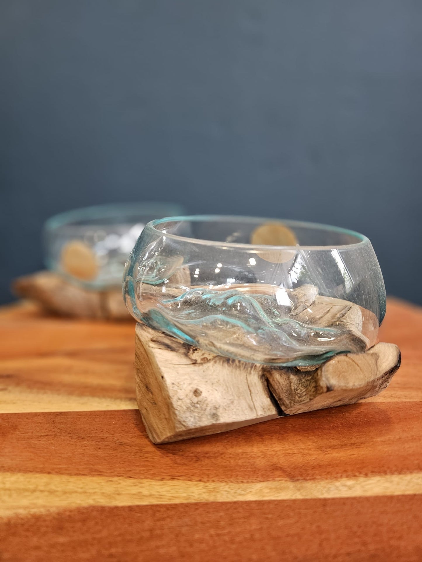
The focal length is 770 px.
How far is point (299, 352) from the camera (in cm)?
46.9
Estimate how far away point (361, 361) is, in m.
0.490
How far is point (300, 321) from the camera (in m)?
0.475
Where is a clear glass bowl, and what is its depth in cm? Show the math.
Pixel: (258, 287)
Opposite edges: (125, 272), (384, 303)
Size in the image = sqrt((384 - 125)^2 + (303 - 272)^2) = 261 px
Real size: about 16.3 cm
Depth = focal length * real size / size in the image = 770 * 16.3 / 261 = 48.1 cm
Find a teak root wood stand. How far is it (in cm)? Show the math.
Pixel: (243, 386)
Opposite edges: (137, 391), (389, 380)
Size in the image = sqrt((389 - 137)^2 + (391 - 380)^2) = 252 px
Real size: about 15.7 cm
Depth = focal length * real size / size in the image = 770 * 15.7 / 252 = 48.0 cm
